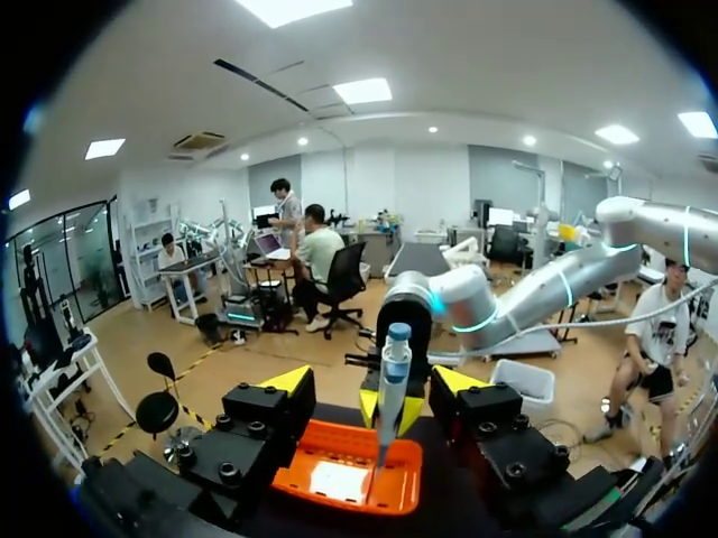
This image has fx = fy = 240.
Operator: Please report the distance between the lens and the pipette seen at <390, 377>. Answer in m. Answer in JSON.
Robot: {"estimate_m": 0.18}
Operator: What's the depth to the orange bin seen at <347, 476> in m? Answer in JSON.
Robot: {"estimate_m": 0.34}
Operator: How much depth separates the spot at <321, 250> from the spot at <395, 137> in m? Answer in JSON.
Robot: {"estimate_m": 1.97}
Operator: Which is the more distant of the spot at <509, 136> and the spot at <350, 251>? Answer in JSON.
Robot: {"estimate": "spot at <509, 136>"}
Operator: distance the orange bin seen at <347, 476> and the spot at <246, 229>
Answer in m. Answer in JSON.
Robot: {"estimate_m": 3.03}
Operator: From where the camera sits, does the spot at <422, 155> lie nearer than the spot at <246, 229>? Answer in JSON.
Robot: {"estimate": false}
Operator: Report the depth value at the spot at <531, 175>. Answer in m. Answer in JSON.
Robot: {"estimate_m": 4.01}
